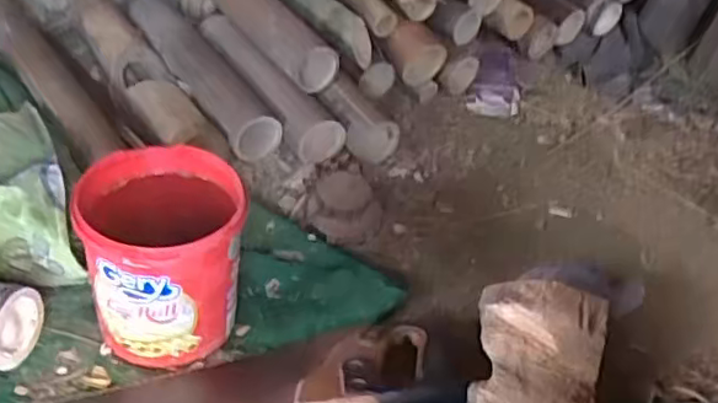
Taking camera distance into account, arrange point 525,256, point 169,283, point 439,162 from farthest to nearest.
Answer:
1. point 439,162
2. point 525,256
3. point 169,283

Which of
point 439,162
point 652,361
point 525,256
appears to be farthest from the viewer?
point 439,162

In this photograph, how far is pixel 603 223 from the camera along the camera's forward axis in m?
0.89

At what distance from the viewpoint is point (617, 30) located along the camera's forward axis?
1.18 metres

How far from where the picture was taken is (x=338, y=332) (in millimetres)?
721

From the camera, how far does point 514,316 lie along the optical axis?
676 millimetres

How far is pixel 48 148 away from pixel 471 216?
18.84 inches

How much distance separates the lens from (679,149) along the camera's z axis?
3.328 feet

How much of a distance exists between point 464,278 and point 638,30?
60.8 centimetres

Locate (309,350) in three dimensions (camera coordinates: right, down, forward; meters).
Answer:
(-0.048, 0.142, 0.707)

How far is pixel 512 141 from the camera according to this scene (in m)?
0.98

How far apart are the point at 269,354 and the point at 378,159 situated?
12.48 inches

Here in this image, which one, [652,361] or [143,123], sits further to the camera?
[143,123]

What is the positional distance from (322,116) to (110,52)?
0.31 m

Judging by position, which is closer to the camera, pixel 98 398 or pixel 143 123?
pixel 98 398

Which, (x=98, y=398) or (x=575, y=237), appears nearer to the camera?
(x=98, y=398)

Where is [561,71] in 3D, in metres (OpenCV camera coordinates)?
(0.299, -0.192, 1.132)

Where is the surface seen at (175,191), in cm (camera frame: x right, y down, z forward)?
(-17.2, -1.0, 69.2)

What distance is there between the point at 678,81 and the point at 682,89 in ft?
0.06

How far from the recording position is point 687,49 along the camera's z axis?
1167 mm

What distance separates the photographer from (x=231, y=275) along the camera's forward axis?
66.6cm

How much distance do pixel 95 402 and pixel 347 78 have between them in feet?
1.65

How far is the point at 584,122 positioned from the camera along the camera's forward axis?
1038mm
